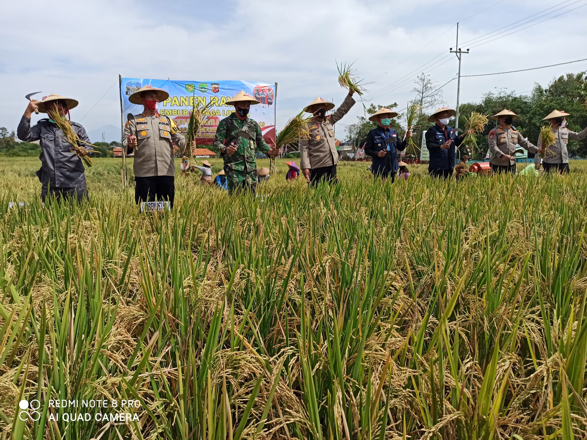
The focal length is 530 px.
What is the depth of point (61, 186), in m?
5.217
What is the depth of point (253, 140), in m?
5.848
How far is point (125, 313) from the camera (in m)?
2.437
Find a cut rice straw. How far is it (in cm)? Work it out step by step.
Pixel: (73, 138)
Edges: (50, 109), (92, 164)
Apparent span = sqrt((92 - 50)^2 + (164 - 109)^2) = 69 px
True span ≈ 63.7 cm
Depth = focal length * true span / apparent span = 530 * 63.7 / 69 = 489.3 cm
